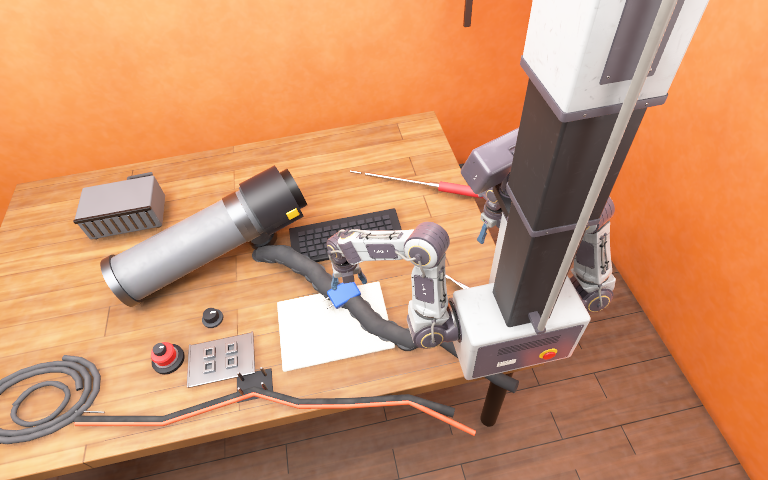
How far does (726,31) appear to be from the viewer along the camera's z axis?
1.63 m

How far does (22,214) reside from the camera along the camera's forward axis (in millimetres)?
2042

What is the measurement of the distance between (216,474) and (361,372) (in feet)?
3.24

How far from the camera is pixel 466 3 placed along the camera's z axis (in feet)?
6.79

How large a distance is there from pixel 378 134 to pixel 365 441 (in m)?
1.35

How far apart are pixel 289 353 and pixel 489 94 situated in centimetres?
181.6

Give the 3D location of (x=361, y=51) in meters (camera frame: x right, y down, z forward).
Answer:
(-0.106, -0.889, 2.321)

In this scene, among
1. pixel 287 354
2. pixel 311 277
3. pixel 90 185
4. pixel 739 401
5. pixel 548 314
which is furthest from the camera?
pixel 90 185

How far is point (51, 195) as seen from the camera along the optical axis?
2.10 metres

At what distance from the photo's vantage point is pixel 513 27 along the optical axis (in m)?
2.39

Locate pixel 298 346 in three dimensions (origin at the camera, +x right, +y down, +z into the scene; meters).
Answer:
(-0.274, 0.342, 1.579)

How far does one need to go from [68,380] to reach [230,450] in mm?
783

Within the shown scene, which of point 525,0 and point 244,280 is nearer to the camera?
point 244,280

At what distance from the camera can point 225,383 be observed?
152.6cm

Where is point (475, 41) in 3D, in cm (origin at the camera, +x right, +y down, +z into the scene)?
(44.7, -97.1, 240.6)

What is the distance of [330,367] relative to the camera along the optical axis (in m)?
1.54

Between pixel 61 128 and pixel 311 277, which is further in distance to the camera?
pixel 61 128

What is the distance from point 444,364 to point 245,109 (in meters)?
1.62

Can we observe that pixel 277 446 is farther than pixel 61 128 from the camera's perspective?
No

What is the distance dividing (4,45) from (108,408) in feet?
5.07

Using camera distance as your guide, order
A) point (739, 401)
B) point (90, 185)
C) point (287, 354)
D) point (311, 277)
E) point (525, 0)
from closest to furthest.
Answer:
point (287, 354) → point (311, 277) → point (739, 401) → point (90, 185) → point (525, 0)

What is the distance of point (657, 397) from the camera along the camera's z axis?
7.024 feet

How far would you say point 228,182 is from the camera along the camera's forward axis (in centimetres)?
209.6
